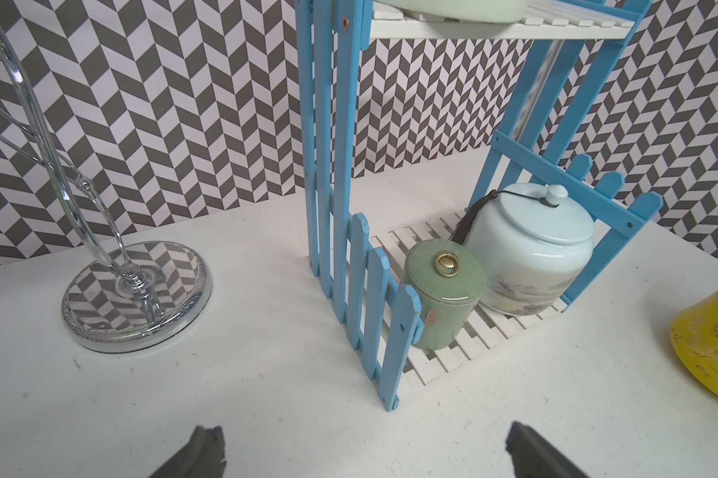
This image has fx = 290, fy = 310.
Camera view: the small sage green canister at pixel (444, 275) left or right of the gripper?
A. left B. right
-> B.
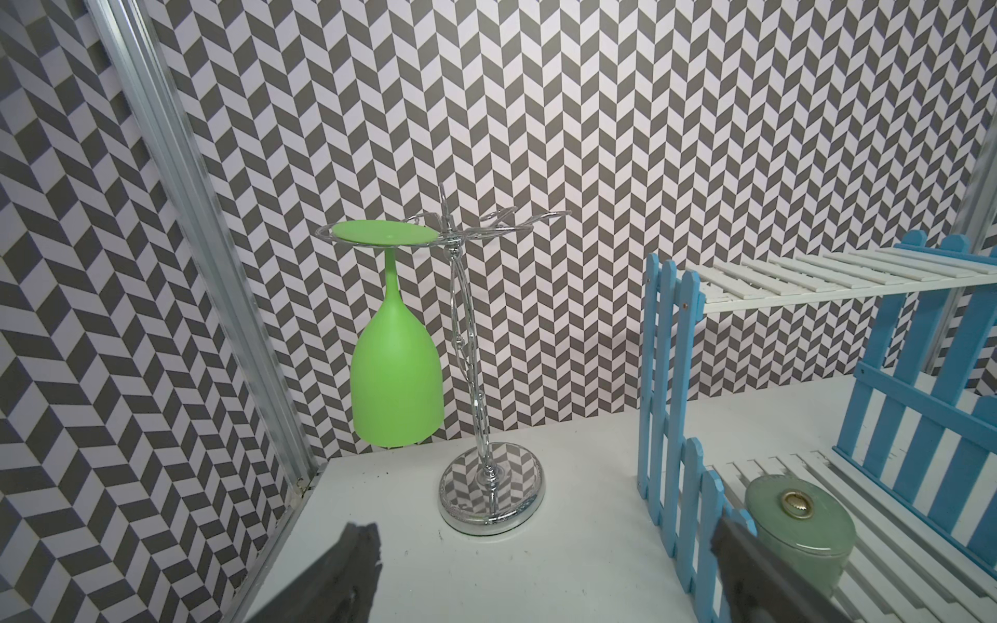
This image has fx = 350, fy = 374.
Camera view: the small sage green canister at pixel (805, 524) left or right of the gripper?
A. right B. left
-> A.
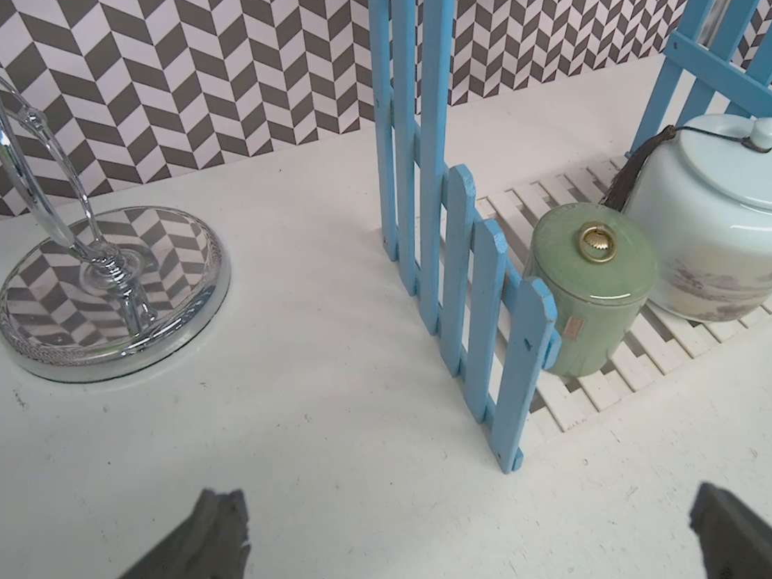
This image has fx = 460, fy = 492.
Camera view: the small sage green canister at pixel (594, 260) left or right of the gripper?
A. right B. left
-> A.
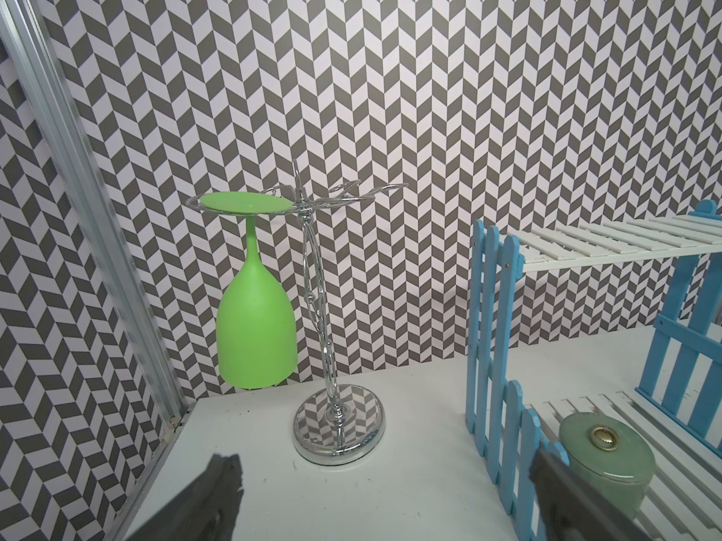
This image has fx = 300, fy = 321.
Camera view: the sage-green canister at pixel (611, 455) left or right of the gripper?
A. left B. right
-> B.
